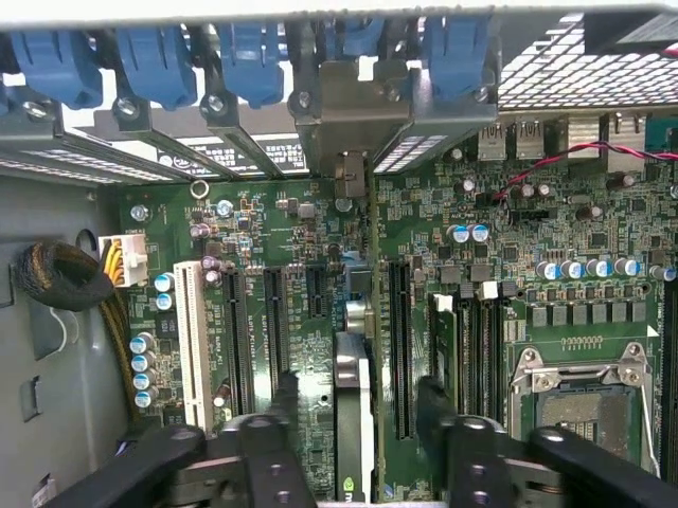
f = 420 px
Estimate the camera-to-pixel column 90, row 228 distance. 19.0 centimeters
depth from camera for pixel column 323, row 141 11.4 centimeters
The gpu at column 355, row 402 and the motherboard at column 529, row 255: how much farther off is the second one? 8.3 centimeters
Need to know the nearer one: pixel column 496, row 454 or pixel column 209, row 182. Pixel column 496, row 454
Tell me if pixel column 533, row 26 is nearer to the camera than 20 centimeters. Yep
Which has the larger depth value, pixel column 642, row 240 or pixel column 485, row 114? Pixel column 642, row 240
